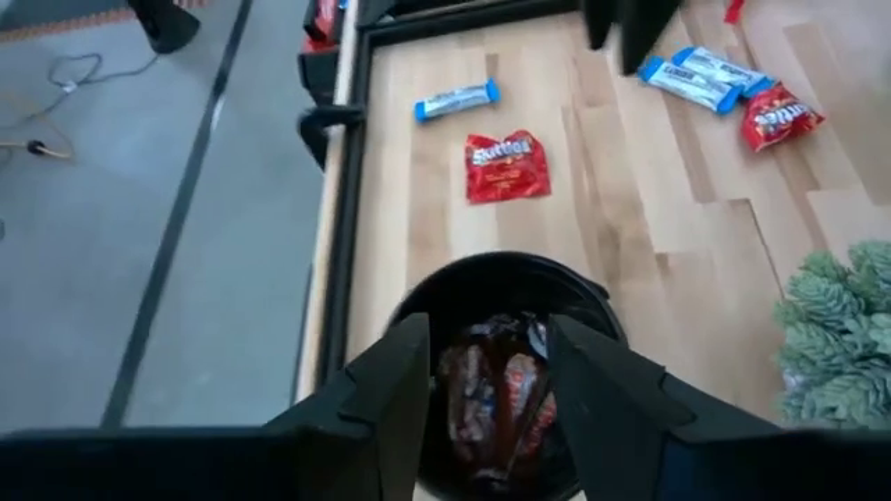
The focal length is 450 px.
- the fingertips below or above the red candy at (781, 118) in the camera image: Below.
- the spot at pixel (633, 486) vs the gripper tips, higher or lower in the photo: Lower.
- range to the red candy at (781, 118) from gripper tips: 42cm.
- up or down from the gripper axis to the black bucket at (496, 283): Down.
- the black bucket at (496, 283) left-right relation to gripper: Right.
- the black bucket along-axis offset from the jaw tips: 18cm.
